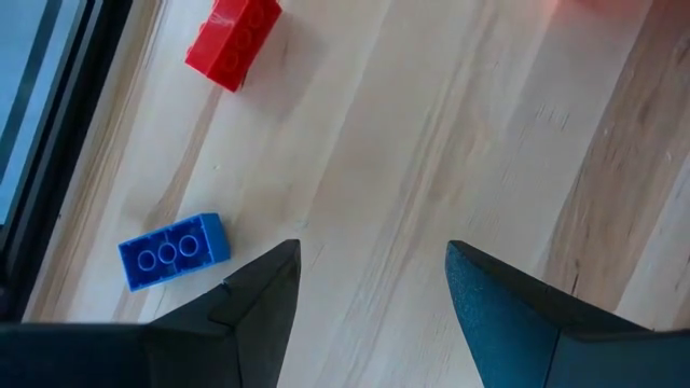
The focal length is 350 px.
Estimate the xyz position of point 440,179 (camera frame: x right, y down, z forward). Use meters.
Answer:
(0.053, -0.010, 0.201)

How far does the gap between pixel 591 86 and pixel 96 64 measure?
317mm

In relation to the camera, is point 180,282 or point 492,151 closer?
point 492,151

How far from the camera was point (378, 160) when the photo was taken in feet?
0.69

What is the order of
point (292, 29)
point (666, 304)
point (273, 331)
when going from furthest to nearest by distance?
point (292, 29), point (666, 304), point (273, 331)

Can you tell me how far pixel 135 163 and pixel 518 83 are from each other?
0.25m

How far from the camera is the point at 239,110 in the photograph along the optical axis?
229 mm

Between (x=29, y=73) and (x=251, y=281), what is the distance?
0.968 ft

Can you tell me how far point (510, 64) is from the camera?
19.5cm

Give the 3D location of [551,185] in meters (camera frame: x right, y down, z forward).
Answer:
(0.111, -0.006, 0.189)

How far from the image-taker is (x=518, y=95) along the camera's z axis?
0.634ft

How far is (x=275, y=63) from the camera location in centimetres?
22.5

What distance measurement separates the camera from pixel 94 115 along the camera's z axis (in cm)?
25.4

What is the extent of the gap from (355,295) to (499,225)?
0.09 m

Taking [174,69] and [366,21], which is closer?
[366,21]

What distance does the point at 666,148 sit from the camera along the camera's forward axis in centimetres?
17.8

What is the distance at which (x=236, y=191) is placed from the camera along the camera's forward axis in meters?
0.23
